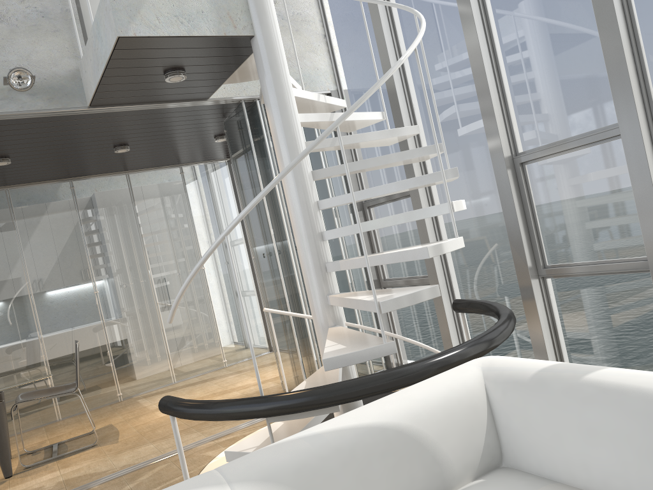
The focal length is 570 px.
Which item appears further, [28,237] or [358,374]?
[28,237]

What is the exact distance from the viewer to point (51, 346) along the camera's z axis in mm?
6415

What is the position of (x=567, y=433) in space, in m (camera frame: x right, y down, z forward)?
(0.81, 0.63, 1.89)

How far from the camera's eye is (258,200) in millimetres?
2677

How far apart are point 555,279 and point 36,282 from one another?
549cm

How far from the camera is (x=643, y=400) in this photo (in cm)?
170

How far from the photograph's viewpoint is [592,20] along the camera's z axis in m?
3.18

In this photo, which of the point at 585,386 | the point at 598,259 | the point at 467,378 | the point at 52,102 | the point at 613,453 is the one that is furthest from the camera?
the point at 52,102

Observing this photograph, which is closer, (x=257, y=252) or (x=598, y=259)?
(x=598, y=259)

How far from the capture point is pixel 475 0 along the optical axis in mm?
3760

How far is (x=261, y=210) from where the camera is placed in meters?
5.01

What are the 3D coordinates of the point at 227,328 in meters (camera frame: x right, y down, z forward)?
(-1.30, 1.09, 7.42)

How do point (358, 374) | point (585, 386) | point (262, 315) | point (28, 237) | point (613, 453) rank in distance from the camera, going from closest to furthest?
1. point (613, 453)
2. point (585, 386)
3. point (358, 374)
4. point (28, 237)
5. point (262, 315)

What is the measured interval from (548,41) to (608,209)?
42.5 inches

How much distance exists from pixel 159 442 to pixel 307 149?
10.5 feet

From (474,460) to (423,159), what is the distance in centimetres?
232

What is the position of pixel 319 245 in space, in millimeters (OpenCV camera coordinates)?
(-42, 2, 3576)

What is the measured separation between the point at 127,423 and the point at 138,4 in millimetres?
4021

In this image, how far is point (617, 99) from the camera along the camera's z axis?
3031mm

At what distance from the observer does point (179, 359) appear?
7108mm

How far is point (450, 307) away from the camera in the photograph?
4579 millimetres

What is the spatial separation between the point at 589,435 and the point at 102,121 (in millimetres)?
4240

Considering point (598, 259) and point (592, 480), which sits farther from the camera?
point (598, 259)
